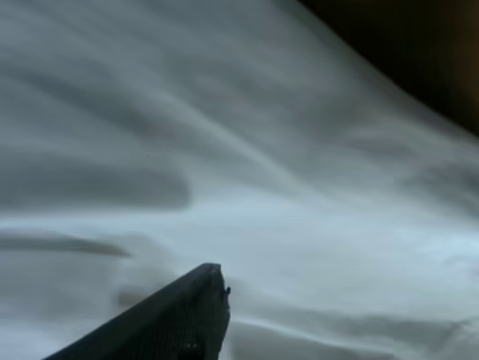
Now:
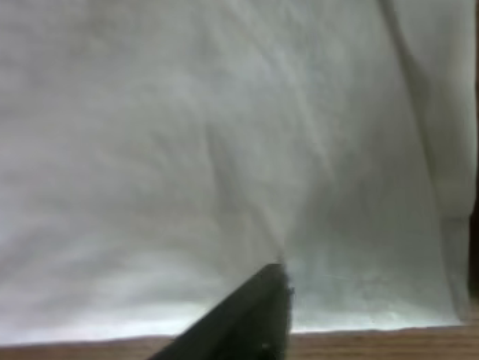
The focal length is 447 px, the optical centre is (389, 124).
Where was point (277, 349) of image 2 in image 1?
on the gripper
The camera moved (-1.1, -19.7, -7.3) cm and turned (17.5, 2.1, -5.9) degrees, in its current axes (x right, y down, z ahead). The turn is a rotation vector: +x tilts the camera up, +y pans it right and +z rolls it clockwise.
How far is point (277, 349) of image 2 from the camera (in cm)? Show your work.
In image 1: it moves with the camera, so can't triangulate
Estimated depth: about 8.7 cm
